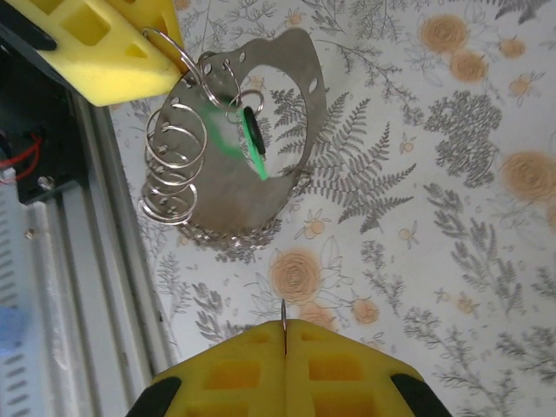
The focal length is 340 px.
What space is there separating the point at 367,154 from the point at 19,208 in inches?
13.32

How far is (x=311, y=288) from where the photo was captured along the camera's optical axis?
261 millimetres

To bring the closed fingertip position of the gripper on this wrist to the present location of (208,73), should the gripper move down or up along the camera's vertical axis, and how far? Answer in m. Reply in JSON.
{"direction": "up", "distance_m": 0.084}

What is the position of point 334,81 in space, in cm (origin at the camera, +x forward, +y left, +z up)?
(30.8, -5.0, 11.6)

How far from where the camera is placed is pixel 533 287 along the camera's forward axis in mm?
233

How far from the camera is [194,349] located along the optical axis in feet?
0.865

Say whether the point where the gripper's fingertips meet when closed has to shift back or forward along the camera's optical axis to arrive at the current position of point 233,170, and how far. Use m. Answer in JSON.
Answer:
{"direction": "forward", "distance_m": 0.059}

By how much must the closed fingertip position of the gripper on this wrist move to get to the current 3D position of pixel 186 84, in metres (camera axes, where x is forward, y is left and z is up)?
(0.024, 0.034, 0.078)

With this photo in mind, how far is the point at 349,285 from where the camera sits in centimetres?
25.6

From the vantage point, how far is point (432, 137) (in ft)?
0.907

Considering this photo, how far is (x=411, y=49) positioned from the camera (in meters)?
0.303

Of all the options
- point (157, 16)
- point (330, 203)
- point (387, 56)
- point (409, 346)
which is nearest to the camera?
point (157, 16)

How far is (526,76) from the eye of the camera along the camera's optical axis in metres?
0.277

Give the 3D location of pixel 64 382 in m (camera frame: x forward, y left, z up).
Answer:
(0.274, 0.177, -0.143)

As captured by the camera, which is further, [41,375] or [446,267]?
[41,375]

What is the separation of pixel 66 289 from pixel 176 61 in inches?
10.66

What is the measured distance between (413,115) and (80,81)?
0.829 feet

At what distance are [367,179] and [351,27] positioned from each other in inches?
6.13

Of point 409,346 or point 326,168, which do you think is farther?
point 326,168

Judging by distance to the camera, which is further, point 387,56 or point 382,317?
point 387,56

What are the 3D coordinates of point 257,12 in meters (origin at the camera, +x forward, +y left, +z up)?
(0.348, 0.024, 0.202)

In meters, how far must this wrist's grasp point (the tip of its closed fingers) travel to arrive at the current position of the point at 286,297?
0.172

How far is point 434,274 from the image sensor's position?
9.73 inches

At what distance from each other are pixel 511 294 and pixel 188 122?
0.794 feet

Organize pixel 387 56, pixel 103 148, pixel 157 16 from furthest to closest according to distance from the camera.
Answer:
pixel 103 148
pixel 387 56
pixel 157 16

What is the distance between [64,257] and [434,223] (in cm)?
32.1

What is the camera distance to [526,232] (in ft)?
0.799
